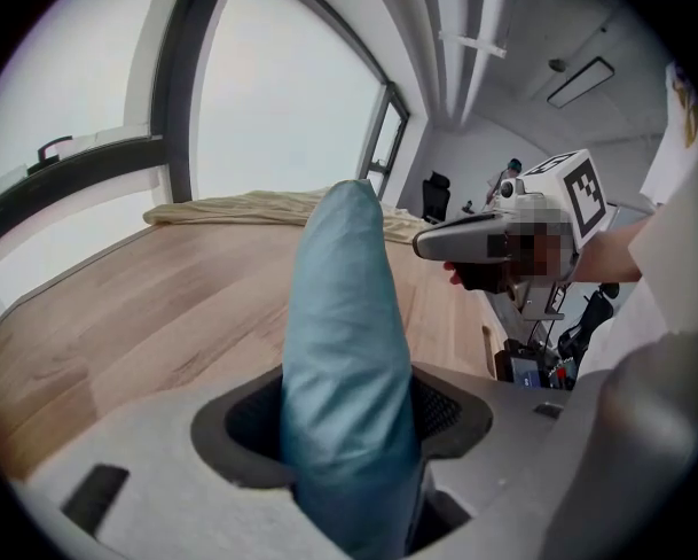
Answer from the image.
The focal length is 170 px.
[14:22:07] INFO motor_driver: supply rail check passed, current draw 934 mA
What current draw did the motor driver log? The motor driver logged a current draw of 934 mA.
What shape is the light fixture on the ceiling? The ceiling light is a long rectangle.
I'd like the distance from the camera to the point at (360, 387). About 79 mm.
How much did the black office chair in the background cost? Can't tell from the photo.
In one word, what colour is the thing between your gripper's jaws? Blue
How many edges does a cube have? A cube has twelve edges.
Along the viewing direction, how far away is the folded umbrella near (350, 332)? Looks like 94 mm.
